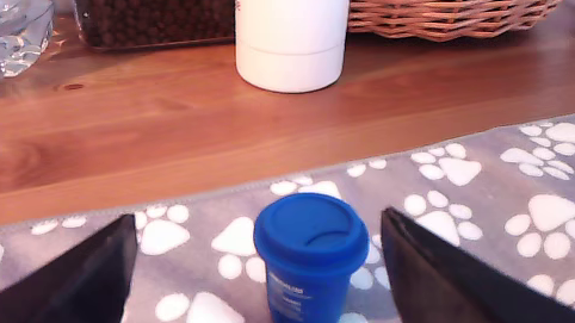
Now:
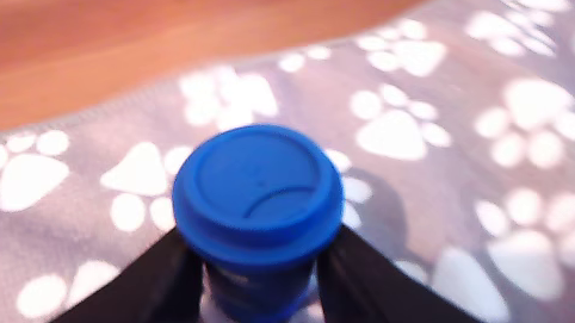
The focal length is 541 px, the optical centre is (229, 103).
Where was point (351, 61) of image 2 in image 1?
[404, 170]
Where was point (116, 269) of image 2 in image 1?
[221, 299]
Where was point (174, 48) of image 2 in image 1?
[267, 154]
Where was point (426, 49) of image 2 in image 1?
[466, 165]
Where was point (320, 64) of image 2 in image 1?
[379, 172]
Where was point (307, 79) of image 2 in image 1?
[368, 182]
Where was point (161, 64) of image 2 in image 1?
[257, 166]
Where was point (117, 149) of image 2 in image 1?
[225, 222]
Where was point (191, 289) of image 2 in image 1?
on the gripper
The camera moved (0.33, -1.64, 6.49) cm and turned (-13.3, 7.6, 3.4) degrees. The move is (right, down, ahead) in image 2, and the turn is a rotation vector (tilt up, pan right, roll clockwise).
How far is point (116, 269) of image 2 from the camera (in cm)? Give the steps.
Match in image 1: (221, 299)
Lens distortion: small
Without the rotation = (221, 299) rotated by (13.3, -7.6, -3.4) degrees = (158, 169)
Disparity in y = 169 - 269 = -100 px
Pixels from centre = 169 - 103 = 66 px
Depth = (focal length * move down - pixels from centre * move ahead) / disparity = (541 * (-1.64) - 66 * 6.49) / (-100) = (-887.24 - 428.34) / (-100) = -1315.58 / (-100) = 13.2 cm
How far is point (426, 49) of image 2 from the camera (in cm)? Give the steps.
Match in image 1: (466, 165)
Lens distortion: small
Without the rotation = (466, 165) rotated by (13.3, -7.6, -3.4) degrees = (385, 27)
Disparity in x = 385 - 426 = -41 px
Pixels from centre = 385 - 229 = 156 px
Depth = (focal length * move right - pixels from centre * move ahead) / disparity = (541 * 0.33 - 156 * 6.49) / (-41) = (178.53 - 1012.44) / (-41) = -833.91 / (-41) = 20.3 cm
